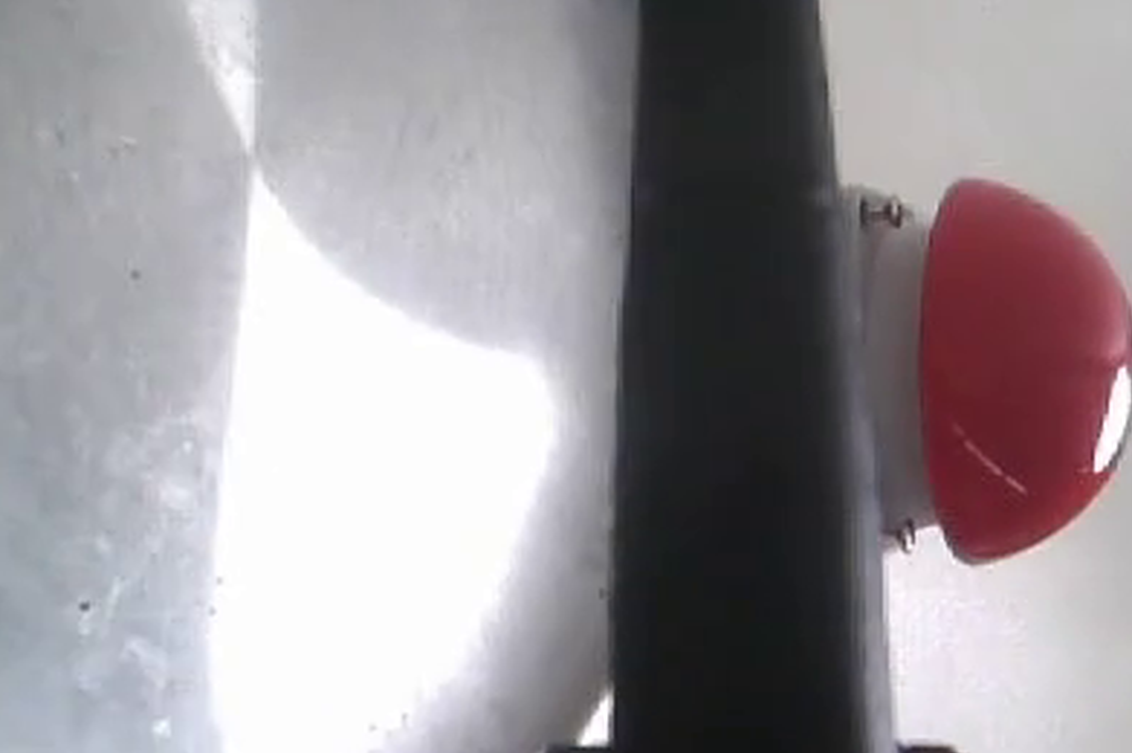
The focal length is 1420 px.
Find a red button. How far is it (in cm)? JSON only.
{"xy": [1029, 328], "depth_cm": 30.1}
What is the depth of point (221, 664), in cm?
17.4
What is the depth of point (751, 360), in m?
0.11
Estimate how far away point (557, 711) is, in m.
0.23
